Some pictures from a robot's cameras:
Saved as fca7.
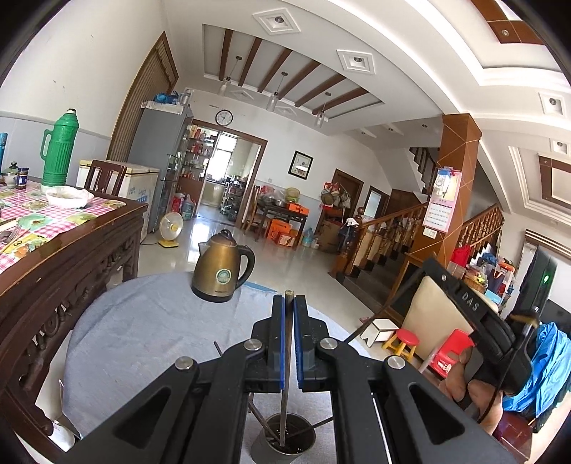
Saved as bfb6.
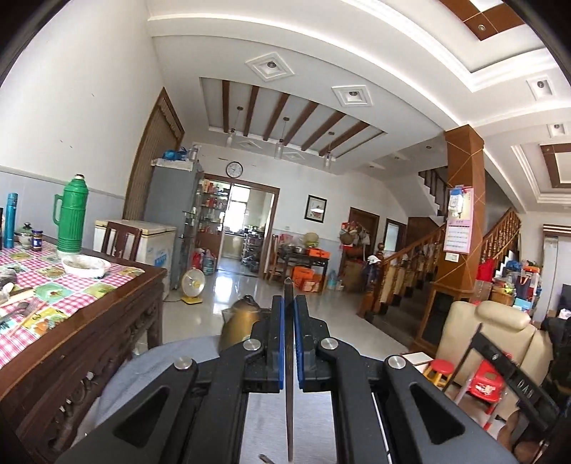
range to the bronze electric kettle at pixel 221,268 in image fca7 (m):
0.67
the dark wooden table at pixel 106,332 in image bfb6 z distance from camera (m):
0.36
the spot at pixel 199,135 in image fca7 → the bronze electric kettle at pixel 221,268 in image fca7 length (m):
4.30
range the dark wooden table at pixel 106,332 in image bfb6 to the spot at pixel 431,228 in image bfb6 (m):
6.06
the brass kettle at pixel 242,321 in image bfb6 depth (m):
0.63
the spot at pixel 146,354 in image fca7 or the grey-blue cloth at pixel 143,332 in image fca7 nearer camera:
spot at pixel 146,354 in image fca7
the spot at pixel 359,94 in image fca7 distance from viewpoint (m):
2.40
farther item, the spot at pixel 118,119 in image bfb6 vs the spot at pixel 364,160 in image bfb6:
spot at pixel 364,160 in image bfb6
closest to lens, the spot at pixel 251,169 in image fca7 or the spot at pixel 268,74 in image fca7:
spot at pixel 268,74 in image fca7
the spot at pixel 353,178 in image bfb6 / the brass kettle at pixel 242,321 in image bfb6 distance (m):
5.15
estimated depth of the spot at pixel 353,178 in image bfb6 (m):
5.07
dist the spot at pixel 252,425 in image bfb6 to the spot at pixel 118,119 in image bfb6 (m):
2.29
